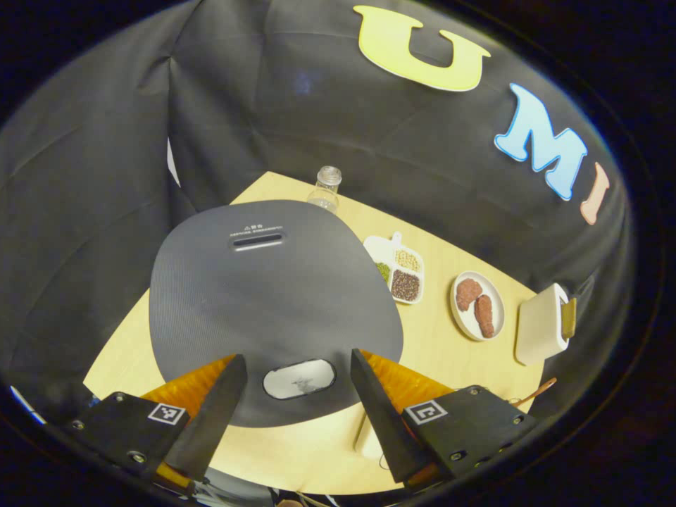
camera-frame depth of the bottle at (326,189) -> Approximately 368 millimetres.
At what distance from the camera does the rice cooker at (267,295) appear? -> Approximately 181 millimetres.
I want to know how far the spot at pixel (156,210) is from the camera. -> Approximately 575 millimetres.
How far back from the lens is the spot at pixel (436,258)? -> Approximately 604 millimetres.
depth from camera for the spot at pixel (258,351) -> Approximately 152 millimetres.
